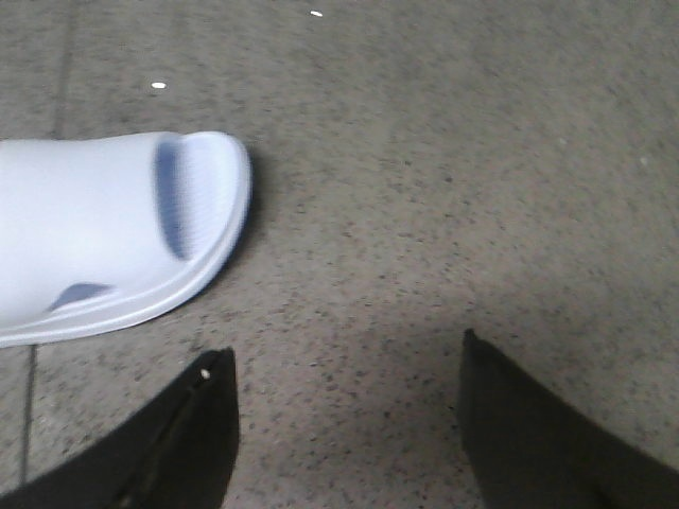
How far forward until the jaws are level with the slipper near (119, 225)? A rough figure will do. 150 millimeters
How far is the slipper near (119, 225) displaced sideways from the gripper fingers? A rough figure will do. 112 millimeters left
